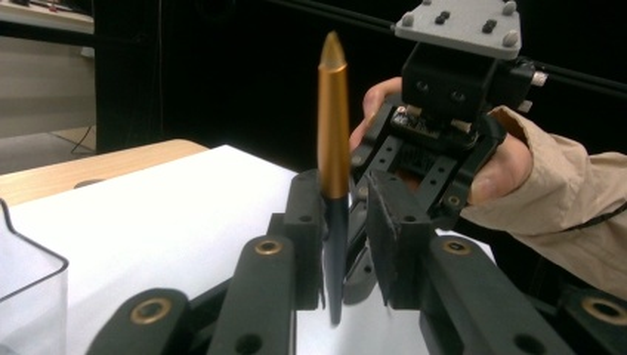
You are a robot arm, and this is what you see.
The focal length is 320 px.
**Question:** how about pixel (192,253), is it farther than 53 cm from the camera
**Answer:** Nope

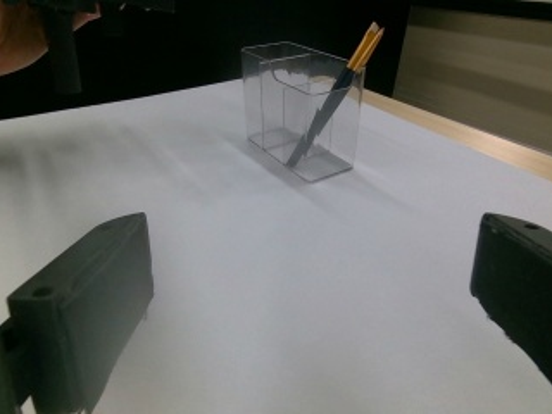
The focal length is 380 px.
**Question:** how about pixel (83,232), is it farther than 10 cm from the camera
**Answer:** Yep

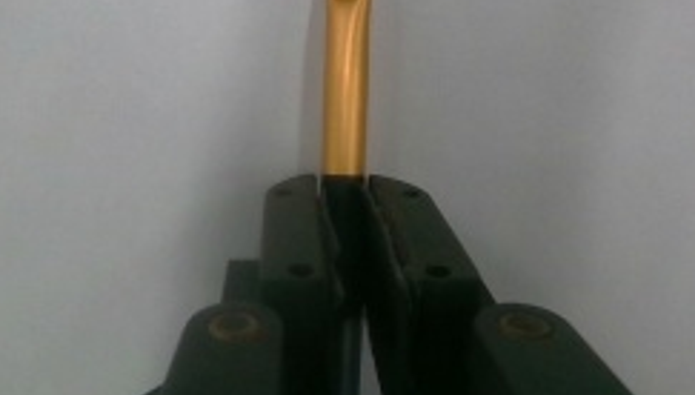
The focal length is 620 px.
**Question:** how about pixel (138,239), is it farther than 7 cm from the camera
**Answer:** Yep

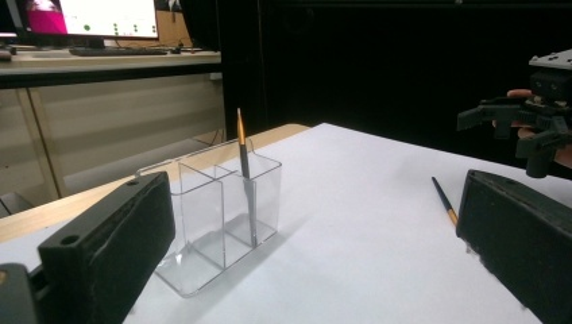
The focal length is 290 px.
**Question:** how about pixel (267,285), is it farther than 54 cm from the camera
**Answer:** Nope

